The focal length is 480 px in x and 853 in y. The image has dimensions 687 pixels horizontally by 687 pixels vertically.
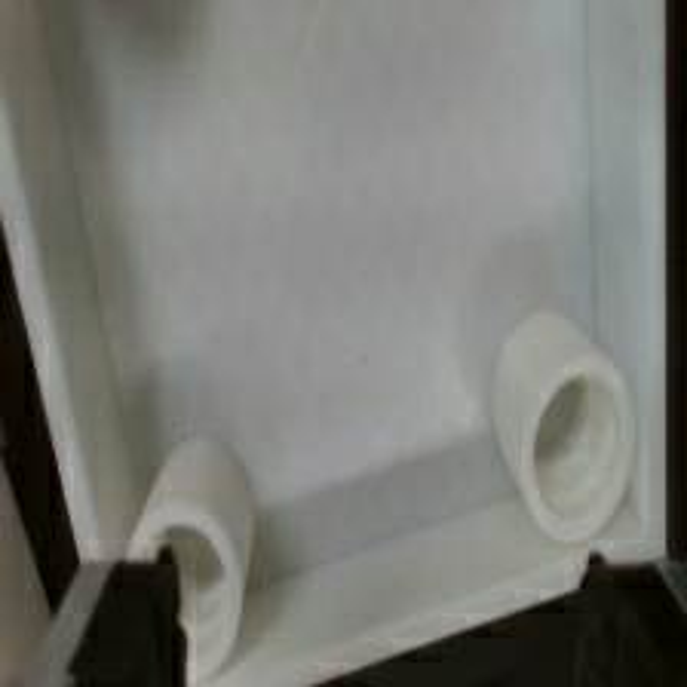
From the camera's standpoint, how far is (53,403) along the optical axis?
124 mm

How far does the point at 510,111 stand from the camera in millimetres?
144

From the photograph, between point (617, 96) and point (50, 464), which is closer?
point (617, 96)

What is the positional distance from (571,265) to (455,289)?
3.7 centimetres

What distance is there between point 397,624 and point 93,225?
110 millimetres

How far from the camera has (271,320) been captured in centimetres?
14.9

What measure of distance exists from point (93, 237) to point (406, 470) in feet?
0.341

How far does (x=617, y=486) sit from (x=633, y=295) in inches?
1.19

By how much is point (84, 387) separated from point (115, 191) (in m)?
0.033

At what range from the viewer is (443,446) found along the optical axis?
15.9 cm

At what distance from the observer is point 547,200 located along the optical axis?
0.149m

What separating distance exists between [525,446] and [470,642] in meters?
0.061

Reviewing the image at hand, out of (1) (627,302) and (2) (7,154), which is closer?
(2) (7,154)

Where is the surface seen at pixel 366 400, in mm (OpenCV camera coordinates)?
(6, 11, 155)

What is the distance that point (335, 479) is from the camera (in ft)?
0.522

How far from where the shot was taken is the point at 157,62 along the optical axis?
0.446 feet

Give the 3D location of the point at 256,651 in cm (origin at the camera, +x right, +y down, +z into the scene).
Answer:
(-2.8, 5.3, 14.5)

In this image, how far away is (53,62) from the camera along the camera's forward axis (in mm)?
134

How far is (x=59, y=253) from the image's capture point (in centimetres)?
12.8

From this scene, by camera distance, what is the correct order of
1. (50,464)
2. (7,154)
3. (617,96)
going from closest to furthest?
(7,154), (617,96), (50,464)

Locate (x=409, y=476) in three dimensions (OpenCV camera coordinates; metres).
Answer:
(0.020, 0.026, 0.160)

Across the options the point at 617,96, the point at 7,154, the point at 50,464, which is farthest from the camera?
the point at 50,464
